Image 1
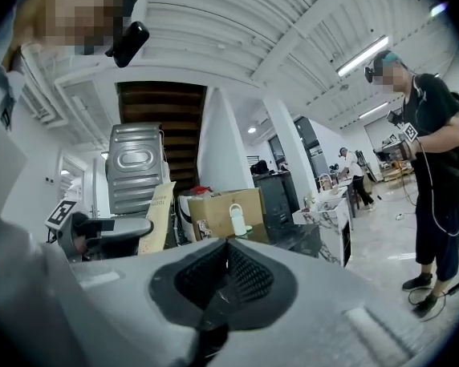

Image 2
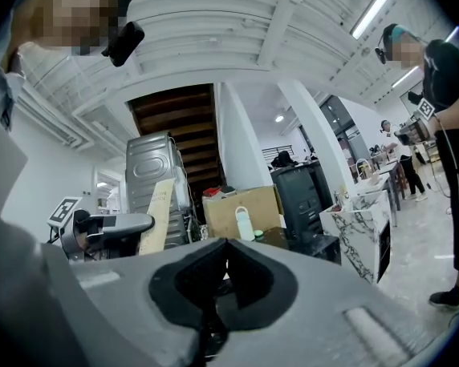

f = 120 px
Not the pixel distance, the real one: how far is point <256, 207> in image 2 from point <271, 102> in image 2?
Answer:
around 5.95 m
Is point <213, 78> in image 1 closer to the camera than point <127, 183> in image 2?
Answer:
no
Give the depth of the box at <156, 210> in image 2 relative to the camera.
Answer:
around 0.19 m
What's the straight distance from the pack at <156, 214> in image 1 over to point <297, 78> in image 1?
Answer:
around 3.01 m
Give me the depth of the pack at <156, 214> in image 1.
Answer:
around 0.19 m
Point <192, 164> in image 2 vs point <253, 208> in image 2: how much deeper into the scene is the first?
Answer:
around 1.62 m
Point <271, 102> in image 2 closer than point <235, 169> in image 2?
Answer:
no
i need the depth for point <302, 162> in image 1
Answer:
around 1.59 m
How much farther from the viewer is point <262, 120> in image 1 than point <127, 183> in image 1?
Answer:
around 5.43 m
